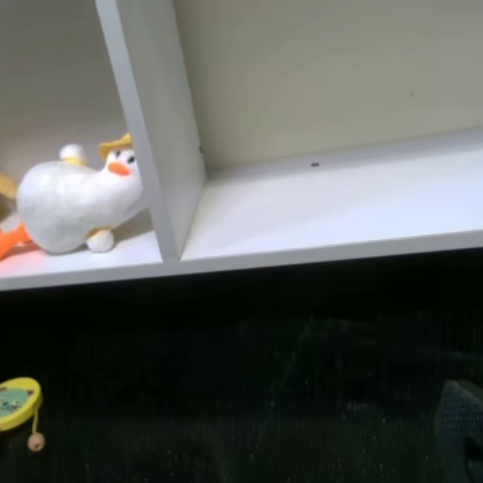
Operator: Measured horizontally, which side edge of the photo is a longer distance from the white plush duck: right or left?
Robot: right
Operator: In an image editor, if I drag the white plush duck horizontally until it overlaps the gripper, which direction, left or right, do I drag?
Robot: right
